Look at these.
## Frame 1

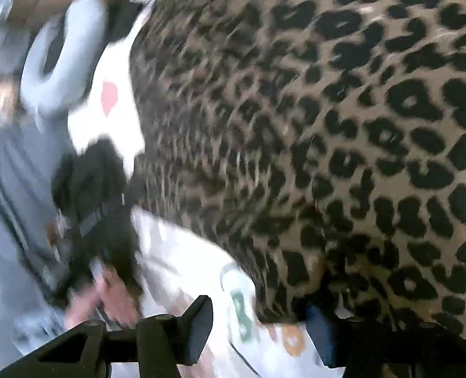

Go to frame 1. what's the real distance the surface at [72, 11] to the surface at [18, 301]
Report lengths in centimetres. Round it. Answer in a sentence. As the crow flies, the surface at [72, 11] to the surface at [18, 301] is 65 cm.
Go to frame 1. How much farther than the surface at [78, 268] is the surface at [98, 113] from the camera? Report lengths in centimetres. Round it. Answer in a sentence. The extra depth of the surface at [98, 113] over the surface at [78, 268] is 24 cm.
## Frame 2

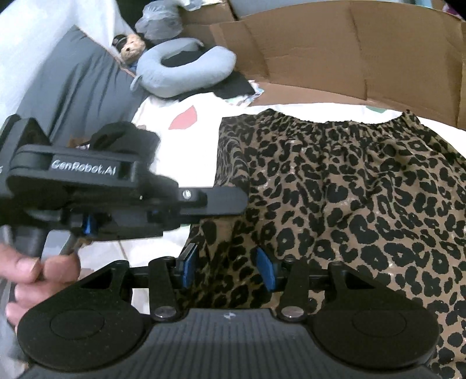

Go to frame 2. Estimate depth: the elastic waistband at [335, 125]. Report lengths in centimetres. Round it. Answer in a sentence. The distance from the camera to the elastic waistband at [335, 125] is 28 cm.
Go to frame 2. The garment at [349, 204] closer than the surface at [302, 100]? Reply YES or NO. YES
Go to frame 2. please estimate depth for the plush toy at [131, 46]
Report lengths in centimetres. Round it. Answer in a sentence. The distance from the camera to the plush toy at [131, 46] is 48 cm.
